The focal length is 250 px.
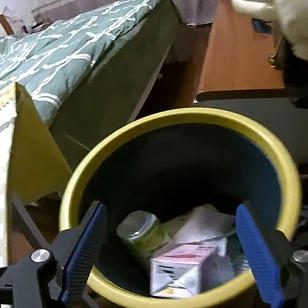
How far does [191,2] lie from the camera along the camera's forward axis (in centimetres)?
246.4

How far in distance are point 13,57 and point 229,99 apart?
178.2 centimetres

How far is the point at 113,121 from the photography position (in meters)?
1.079

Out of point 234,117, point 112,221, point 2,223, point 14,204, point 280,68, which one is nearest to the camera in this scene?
point 2,223

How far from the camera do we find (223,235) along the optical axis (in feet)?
1.150

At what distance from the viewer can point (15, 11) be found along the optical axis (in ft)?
8.724

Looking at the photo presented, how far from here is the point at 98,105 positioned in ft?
3.234

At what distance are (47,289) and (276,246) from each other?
79mm

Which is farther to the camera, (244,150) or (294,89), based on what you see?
(294,89)

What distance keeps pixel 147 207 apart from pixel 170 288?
0.525 ft

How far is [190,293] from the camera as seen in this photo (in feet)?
0.692

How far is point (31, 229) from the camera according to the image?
0.389 m

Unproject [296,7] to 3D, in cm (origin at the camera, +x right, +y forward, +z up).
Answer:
(11.2, 15.2, 11.6)

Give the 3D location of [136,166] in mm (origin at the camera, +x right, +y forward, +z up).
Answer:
(-24, 339, -16)

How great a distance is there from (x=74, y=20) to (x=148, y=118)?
6.859 feet

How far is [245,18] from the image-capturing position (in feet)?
2.980

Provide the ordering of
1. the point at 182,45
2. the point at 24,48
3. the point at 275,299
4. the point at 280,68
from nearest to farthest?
the point at 275,299 → the point at 280,68 → the point at 24,48 → the point at 182,45

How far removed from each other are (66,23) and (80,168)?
7.113 ft

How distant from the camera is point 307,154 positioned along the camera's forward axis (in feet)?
1.931

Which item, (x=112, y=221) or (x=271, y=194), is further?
(x=112, y=221)

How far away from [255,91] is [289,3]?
0.395m

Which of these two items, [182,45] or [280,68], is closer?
[280,68]

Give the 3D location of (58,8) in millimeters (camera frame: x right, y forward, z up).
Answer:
(-1352, 2880, 1978)
